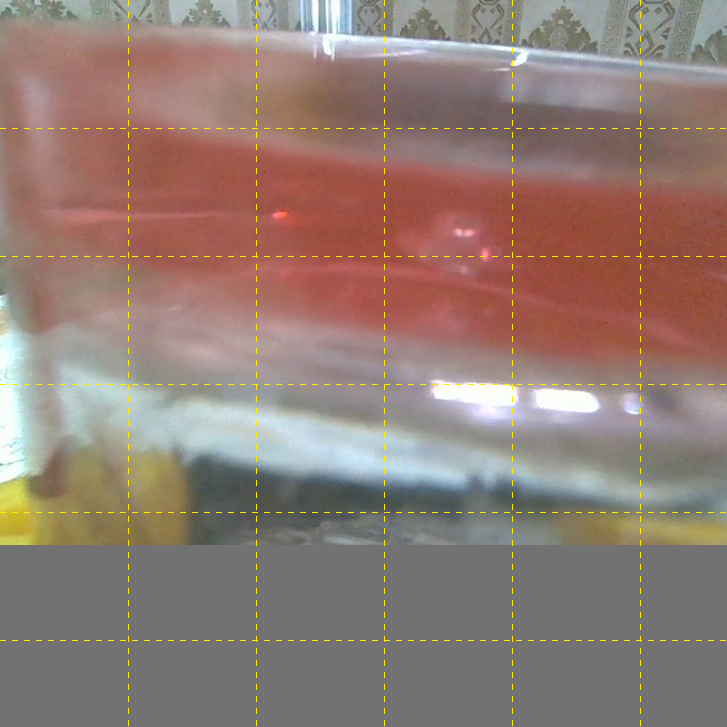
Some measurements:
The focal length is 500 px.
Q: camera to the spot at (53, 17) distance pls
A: 37.1 cm
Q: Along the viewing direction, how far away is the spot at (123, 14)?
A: 40.8 cm
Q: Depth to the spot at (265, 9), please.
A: 51.4 cm
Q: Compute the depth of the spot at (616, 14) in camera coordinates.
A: 40.1 cm
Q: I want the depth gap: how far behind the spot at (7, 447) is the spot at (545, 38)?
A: 21.4 cm
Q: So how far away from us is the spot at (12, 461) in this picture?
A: 21.8 cm
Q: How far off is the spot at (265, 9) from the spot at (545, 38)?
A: 28.0 cm
